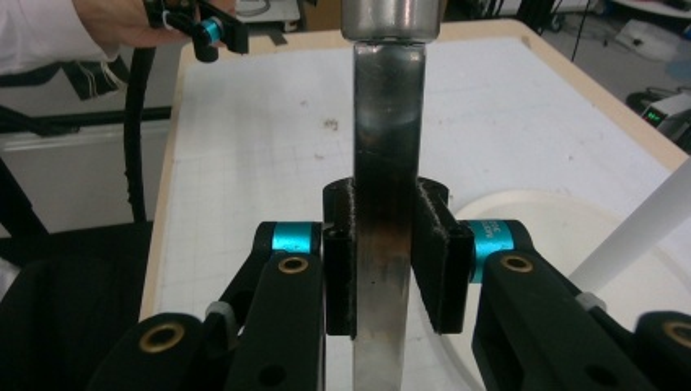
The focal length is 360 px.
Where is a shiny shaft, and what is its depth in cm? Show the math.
Pixel: (390, 64)
Endpoints: (356, 217), (411, 217)
Span in the image = 411 - 356 = 55 px
Physical span ≈ 1.3 cm
Depth = focal length × physical span / span in the image = 360 × 1.3 / 55 = 8.5 cm
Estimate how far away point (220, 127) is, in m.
0.396
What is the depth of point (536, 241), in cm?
29.0
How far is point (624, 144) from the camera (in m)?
0.398
